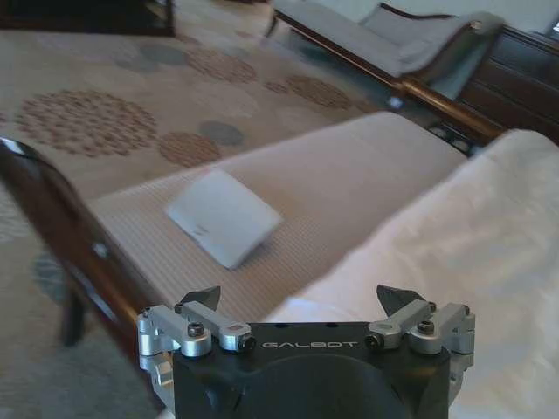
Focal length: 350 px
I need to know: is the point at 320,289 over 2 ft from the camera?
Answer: No.
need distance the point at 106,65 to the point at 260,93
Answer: 3.1 ft.
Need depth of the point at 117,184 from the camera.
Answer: 4.3 ft.
